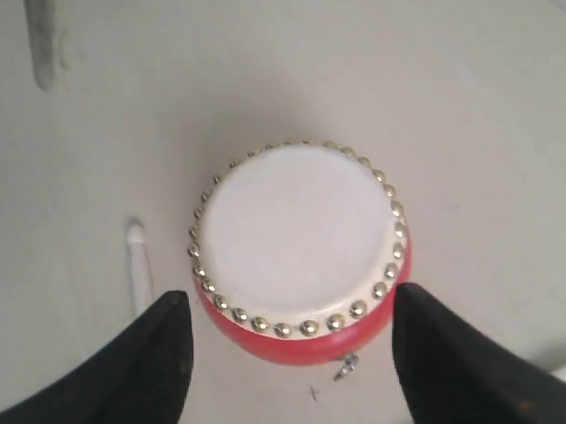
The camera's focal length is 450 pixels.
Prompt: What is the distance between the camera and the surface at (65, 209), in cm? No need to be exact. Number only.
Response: 39

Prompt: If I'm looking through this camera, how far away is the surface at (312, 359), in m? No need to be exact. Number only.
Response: 0.26

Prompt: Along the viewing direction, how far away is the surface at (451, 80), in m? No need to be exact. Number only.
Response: 0.41

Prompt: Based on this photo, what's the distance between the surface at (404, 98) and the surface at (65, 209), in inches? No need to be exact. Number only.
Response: 12

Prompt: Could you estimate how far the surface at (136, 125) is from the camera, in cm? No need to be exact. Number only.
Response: 43

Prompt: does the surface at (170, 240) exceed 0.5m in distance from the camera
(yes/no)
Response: no

